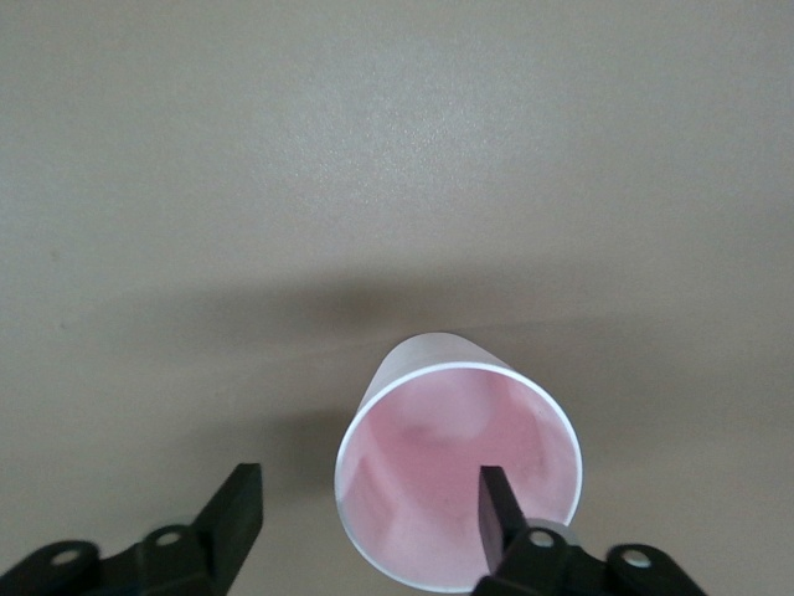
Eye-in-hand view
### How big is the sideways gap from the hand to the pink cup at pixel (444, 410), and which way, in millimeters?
31 millimeters to the right

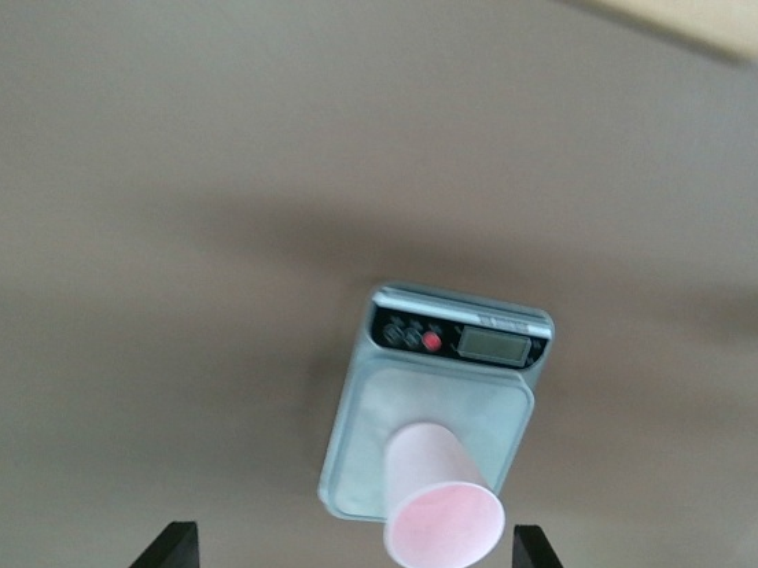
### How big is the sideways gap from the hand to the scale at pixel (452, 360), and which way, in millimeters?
55 millimeters to the right

